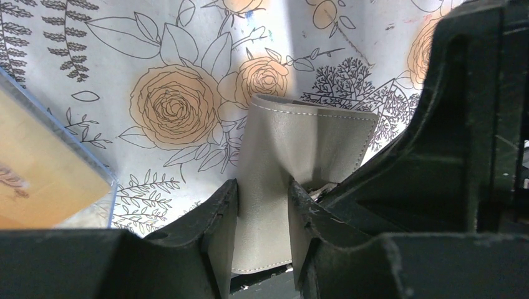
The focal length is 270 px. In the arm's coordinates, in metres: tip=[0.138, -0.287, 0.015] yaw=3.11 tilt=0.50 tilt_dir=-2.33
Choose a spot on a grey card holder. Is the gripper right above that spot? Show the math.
Grey card holder: at (305, 139)
Spot straight below the gripper: (261, 186)
Gap right in the image ≈ 0.020 m
Gap up in the image ≈ 0.030 m
Image right, in the arm's axes = (cos(yaw), sin(yaw)) = (cos(3.11), sin(3.11)) = (-1.000, 0.032)
Image up, in the arm's axes = (-sin(yaw), cos(yaw)) = (-0.032, -1.000)
Move = gap right × image right + gap up × image up = 0.020 × (-1.000, 0.032) + 0.030 × (-0.032, -1.000) = (-0.021, -0.029) m
Target = tip + move = (0.138, -0.287) + (-0.021, -0.029) = (0.117, -0.316) m
Distance to move = √((-0.021)² + (-0.029)²) = 0.036 m
Lined up (within 0.02 m)? 0.036 ≥ 0.02, so no
